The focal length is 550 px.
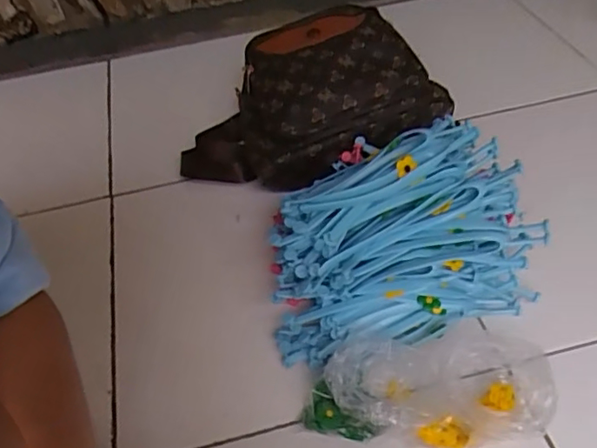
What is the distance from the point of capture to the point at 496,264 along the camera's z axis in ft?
1.783

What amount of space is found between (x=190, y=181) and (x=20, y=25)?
0.457 m

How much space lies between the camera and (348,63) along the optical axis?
0.685m

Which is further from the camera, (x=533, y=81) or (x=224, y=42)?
(x=533, y=81)

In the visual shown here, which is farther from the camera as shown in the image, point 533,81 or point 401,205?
point 533,81

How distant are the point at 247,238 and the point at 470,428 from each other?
369 mm

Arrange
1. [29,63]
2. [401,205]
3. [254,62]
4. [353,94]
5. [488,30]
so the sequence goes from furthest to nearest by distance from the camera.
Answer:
[488,30] → [29,63] → [254,62] → [353,94] → [401,205]

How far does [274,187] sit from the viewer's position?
72.6 cm

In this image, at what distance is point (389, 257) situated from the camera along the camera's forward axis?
0.535m

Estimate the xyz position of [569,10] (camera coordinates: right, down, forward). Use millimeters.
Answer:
(541, -426, 1109)

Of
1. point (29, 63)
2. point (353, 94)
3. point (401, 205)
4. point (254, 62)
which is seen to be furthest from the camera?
point (29, 63)

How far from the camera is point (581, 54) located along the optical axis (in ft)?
3.380

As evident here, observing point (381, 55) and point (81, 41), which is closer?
point (381, 55)

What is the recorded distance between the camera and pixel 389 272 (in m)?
0.534

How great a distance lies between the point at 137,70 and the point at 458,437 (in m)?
0.812

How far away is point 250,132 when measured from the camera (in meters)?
0.750

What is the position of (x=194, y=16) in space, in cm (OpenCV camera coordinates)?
(-18.4, -36.5, 97.8)

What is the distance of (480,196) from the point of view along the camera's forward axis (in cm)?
52.5

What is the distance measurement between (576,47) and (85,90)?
91.8 cm

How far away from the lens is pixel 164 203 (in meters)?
0.763

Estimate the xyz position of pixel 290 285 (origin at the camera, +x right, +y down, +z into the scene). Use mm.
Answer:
(-8, 61, 547)

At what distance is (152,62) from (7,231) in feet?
2.553

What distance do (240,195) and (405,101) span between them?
24.6cm
